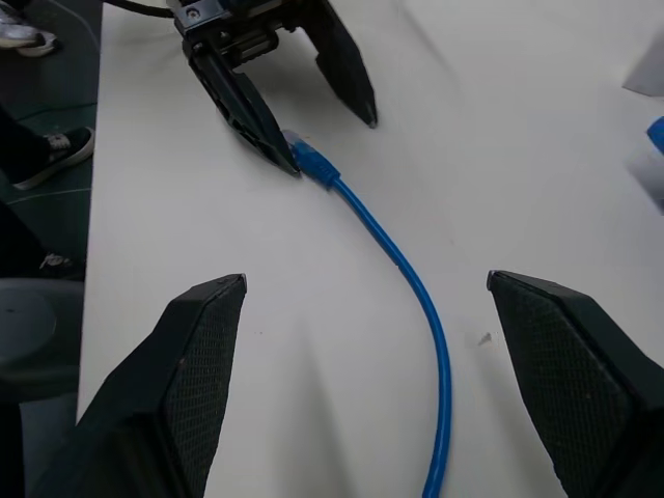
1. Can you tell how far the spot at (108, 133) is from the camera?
Around 9.2in.
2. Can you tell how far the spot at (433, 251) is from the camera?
Around 7.6in.
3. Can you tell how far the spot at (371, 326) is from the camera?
Around 6.9in.
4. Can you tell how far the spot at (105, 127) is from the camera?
Around 9.3in.
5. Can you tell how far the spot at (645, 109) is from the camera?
Around 9.1in.
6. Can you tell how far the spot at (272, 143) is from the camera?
Around 8.0in.
